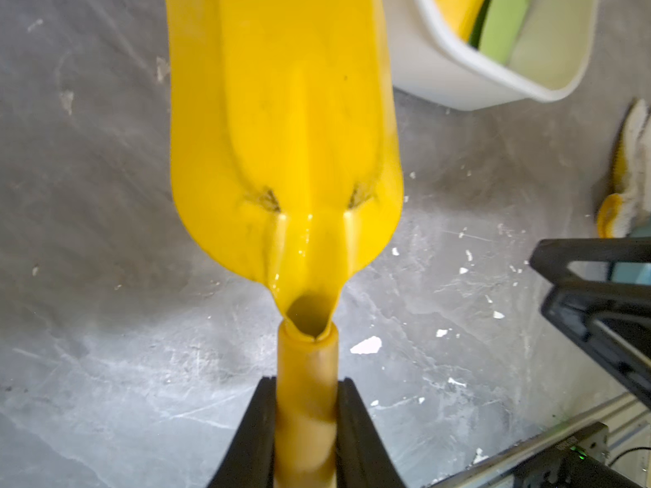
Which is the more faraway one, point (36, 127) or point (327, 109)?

point (36, 127)

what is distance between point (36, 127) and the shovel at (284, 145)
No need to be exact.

0.13 metres

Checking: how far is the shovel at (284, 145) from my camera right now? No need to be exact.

0.06 metres

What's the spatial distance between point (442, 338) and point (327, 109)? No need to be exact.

0.23 metres

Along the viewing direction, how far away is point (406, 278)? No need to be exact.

0.22 metres

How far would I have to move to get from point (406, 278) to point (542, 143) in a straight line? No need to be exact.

0.21 metres

